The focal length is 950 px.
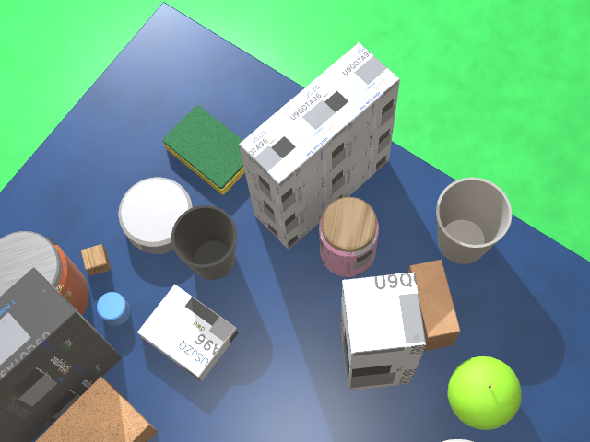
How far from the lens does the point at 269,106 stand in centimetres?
115.9

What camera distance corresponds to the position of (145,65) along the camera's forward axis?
1185 millimetres

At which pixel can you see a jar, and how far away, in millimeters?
(348, 237), 990 millimeters

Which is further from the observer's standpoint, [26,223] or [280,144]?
[26,223]

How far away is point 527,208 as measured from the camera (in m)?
1.946

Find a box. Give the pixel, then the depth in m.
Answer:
(321, 145), 0.916 m

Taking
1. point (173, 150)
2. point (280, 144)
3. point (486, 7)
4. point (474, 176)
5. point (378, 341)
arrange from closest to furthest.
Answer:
point (378, 341), point (280, 144), point (173, 150), point (474, 176), point (486, 7)

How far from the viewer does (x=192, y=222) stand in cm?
104.6

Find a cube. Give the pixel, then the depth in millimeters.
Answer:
[96, 260], 1072 millimeters

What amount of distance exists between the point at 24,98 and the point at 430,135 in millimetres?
890

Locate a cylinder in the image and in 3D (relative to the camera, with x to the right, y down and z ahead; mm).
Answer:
(113, 308), at (-201, 98, 1048)

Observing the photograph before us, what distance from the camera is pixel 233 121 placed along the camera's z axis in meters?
1.154

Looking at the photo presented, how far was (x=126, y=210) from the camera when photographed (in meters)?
1.081

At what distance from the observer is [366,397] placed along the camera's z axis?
1.033 metres

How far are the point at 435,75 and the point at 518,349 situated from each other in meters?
1.116

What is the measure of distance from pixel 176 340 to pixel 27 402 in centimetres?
17.5

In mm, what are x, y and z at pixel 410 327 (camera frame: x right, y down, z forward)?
(105, 97, 858)

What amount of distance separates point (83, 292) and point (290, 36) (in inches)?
46.62

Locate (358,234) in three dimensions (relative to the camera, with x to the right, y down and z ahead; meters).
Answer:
(0.066, 0.014, 0.990)

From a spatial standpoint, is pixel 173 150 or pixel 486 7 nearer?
pixel 173 150

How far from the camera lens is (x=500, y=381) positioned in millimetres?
965
